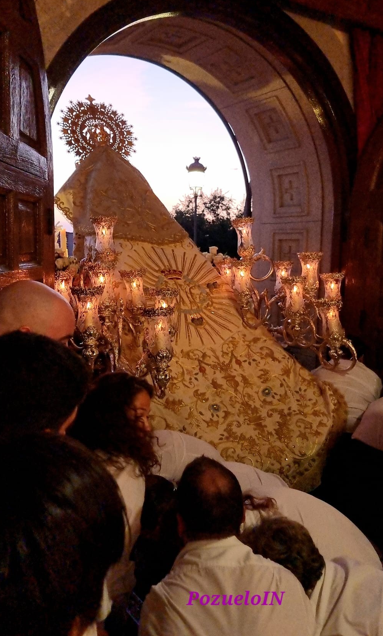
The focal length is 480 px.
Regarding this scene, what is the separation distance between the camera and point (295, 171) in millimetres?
5226

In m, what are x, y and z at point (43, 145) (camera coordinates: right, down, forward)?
(-0.70, -0.82, 2.27)

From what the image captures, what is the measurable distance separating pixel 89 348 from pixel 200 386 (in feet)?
3.29

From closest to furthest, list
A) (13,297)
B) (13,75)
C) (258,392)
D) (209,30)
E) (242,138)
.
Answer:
1. (13,297)
2. (13,75)
3. (258,392)
4. (209,30)
5. (242,138)

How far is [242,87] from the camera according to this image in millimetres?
5017

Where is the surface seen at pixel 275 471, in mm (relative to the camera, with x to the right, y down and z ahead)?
(496, 900, 2832)

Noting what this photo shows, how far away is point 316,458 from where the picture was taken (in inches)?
115

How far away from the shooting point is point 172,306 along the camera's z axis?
2265mm

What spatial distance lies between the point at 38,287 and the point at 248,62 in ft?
13.2

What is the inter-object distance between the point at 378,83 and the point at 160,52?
223cm

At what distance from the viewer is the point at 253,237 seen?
5898mm

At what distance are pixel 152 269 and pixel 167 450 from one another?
145cm

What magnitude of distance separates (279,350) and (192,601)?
229 centimetres

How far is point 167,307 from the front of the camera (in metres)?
2.21

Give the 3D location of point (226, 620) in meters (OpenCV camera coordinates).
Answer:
(0.09, 0.77, 1.23)

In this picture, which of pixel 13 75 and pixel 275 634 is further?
pixel 13 75

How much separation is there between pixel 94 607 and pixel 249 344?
276 cm

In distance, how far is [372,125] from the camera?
15.6 ft

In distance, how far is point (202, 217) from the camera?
7067mm

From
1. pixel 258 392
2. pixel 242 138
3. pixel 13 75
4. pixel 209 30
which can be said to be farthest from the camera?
pixel 242 138

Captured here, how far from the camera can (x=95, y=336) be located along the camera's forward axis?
2232 millimetres

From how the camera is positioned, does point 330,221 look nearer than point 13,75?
No

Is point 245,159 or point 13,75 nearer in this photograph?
point 13,75
